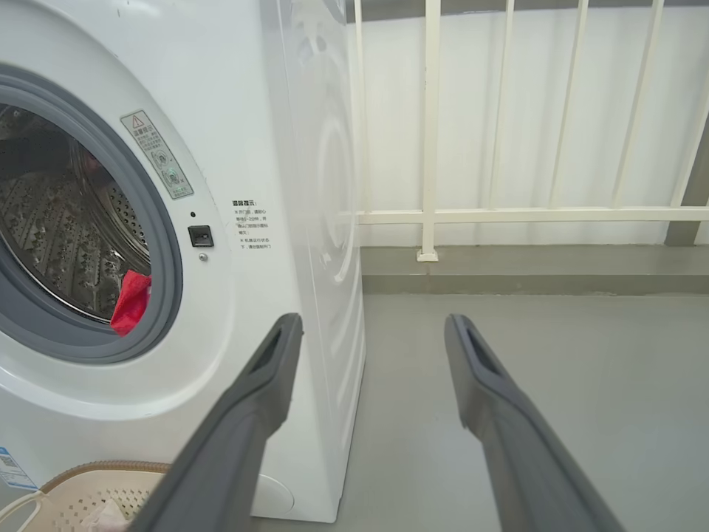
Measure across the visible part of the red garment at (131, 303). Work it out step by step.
Actual size: about 7.6 cm
Endpoints: (122, 335), (140, 274)
Size in pixels = sqrt((140 - 122)^2 + (335 - 274)^2) = 64 px
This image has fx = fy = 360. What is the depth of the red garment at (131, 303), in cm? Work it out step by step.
Distance from the camera = focal length * actual size / size in pixels = 360 * 7.6 / 64 = 42.8 cm
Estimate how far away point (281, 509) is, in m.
0.482
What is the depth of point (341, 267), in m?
0.520
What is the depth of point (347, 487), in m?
0.570
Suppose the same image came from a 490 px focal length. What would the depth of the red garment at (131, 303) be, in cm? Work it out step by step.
Distance from the camera = focal length * actual size / size in pixels = 490 * 7.6 / 64 = 58.2 cm
